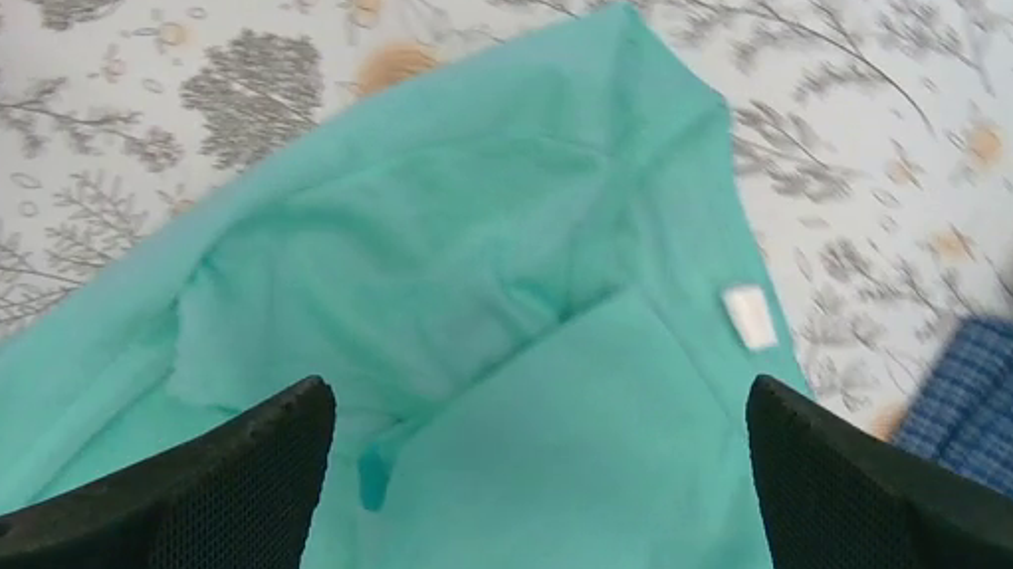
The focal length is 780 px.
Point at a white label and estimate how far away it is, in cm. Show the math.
Position in the image: (744, 302)
Opposite edges: (740, 287), (760, 347)
Size in pixels = sqrt((760 - 740)**2 + (347 - 287)**2) = 63 px
Actual size ~ 2.7 cm
Depth = focal length * actual size / size in pixels = 780 * 2.7 / 63 = 33.4 cm
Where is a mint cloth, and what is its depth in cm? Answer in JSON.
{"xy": [500, 248], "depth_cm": 32.3}
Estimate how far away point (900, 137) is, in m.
0.337
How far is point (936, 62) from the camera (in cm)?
33.8
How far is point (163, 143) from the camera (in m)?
0.314
